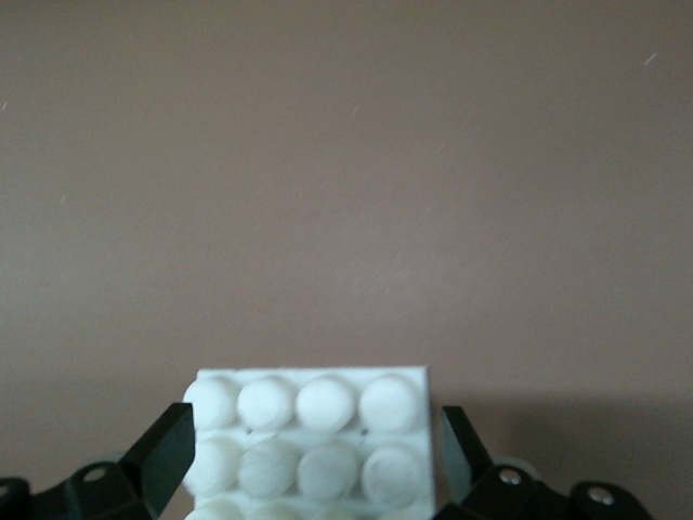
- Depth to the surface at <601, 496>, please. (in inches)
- About 3.7 inches.
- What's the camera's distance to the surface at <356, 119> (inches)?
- About 10.0 inches.
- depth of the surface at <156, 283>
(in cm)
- About 27.0 centimetres.
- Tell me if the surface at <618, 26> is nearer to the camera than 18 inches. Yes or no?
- Yes.
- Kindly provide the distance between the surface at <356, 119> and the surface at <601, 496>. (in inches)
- About 8.6 inches.
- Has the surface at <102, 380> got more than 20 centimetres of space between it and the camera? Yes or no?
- Yes.
